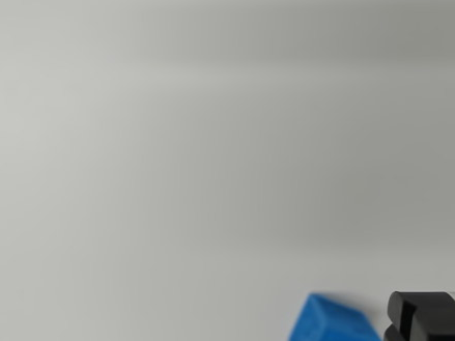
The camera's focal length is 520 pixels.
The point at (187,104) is 0.00 m above the tabletop.
